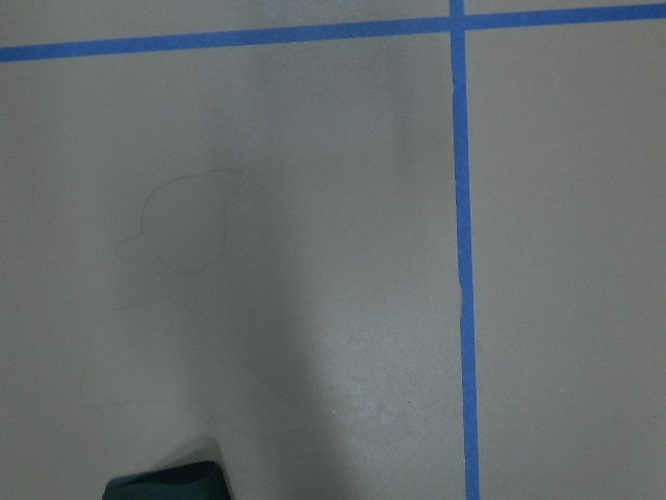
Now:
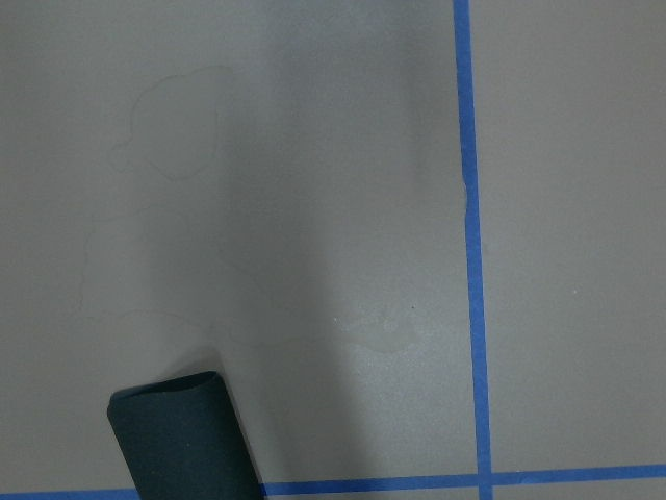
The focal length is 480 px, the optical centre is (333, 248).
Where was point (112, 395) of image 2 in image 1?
[109, 482]
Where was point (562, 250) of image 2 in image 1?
[550, 350]
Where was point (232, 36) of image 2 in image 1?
[243, 142]
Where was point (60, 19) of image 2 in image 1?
[75, 117]
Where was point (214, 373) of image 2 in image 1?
[213, 464]
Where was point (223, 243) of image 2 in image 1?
[226, 336]
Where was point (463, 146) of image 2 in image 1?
[459, 251]
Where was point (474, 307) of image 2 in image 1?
[467, 403]
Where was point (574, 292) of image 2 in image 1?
[561, 390]
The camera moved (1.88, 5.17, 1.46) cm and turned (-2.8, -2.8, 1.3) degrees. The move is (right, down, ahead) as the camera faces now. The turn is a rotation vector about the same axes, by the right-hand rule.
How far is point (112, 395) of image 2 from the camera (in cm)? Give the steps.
Match in image 1: (109, 482)
Lens distortion: small
Without the rotation = (109, 482) rotated by (2.8, 2.8, -1.3) degrees = (146, 454)
Shift in y = 454 - 395 = 59 px
Pixels from centre = 454 - 248 = 206 px
Depth = (focal length × move down - pixels from centre × move ahead) / shift = (480 × 5.17 - 206 × 1.46) / 59 = (2481.6 - 300.76) / 59 = 2180.84 / 59 = 37.0 cm
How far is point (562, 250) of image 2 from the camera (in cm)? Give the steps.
Match in image 1: (550, 350)
Lens distortion: small
Without the rotation = (550, 350) rotated by (2.8, 2.8, -1.3) degrees = (579, 323)
Shift in y = 323 - 250 = 73 px
Pixels from centre = 323 - 248 = 75 px
Depth = (focal length × move down - pixels from centre × move ahead) / shift = (480 × 5.17 - 75 × 1.46) / 73 = (2481.6 - 109.5) / 73 = 2372.1 / 73 = 32.5 cm
